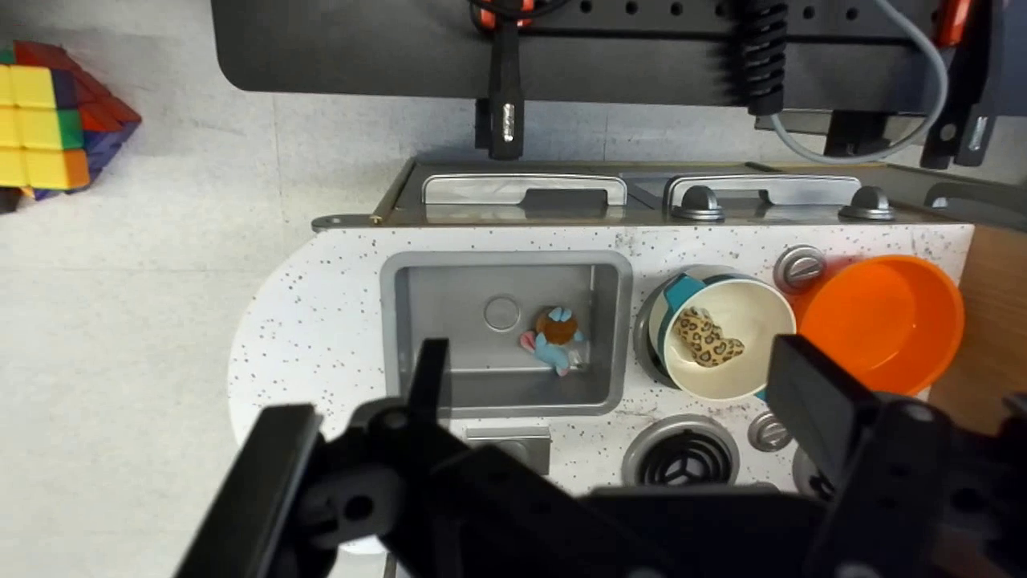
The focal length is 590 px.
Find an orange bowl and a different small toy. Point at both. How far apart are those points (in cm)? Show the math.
Orange bowl: pixel (891, 321), depth ≈ 58.0 cm
Different small toy: pixel (555, 342), depth ≈ 66.2 cm
Gap across the image ≈ 32.6 cm
Depth gap = 66.2 - 58.0 = 8.2 cm
Distance = sqrt(gap across the image^2 + depth gap^2) = sqrt(32.6^2 + 8.2^2) = 33.6 cm
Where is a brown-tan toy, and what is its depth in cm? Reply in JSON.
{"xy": [706, 338], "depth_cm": 57.1}
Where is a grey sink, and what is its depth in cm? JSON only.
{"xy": [505, 258], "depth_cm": 59.2}
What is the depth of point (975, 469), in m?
0.111
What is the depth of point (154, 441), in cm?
132.6
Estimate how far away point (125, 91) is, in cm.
108.7
